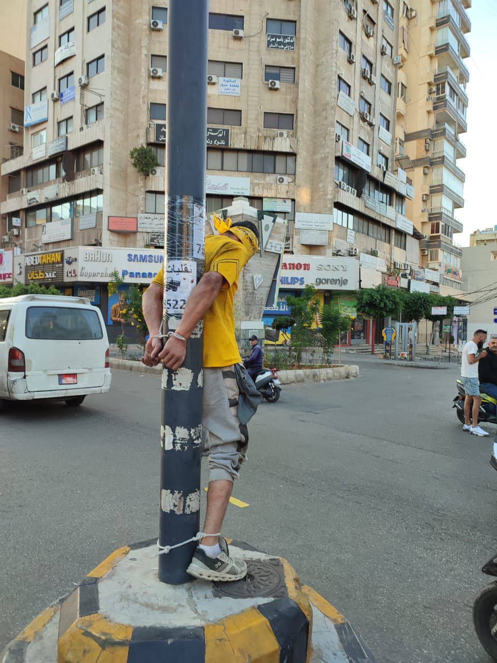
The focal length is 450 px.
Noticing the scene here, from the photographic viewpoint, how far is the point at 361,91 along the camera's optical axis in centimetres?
3406

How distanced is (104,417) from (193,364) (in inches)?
246

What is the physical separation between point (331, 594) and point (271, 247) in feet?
44.8

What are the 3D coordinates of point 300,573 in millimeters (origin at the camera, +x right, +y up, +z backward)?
(331, -1555, -2893)

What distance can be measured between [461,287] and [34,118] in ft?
159

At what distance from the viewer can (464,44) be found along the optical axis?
158 feet

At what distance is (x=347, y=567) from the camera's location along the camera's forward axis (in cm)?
301

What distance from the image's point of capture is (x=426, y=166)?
45.5 meters

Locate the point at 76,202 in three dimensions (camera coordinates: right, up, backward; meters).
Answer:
(-12.18, 9.14, -31.84)

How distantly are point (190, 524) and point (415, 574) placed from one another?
1.78 metres

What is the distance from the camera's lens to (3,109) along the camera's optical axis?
37844mm

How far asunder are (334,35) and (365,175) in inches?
377

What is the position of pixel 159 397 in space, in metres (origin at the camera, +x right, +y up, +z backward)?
(-1.95, -1.45, -9.90)

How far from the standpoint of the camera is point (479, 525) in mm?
3801

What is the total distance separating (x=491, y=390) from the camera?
24.8 ft

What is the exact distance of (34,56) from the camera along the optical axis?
118 feet

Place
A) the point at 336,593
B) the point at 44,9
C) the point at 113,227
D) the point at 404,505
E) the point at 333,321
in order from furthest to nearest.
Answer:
the point at 44,9, the point at 113,227, the point at 333,321, the point at 404,505, the point at 336,593

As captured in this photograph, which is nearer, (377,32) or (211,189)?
(211,189)

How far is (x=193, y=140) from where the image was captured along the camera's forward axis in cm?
204

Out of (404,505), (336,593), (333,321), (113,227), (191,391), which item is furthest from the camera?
(113,227)

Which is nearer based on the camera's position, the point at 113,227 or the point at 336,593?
the point at 336,593

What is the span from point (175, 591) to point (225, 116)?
105 feet
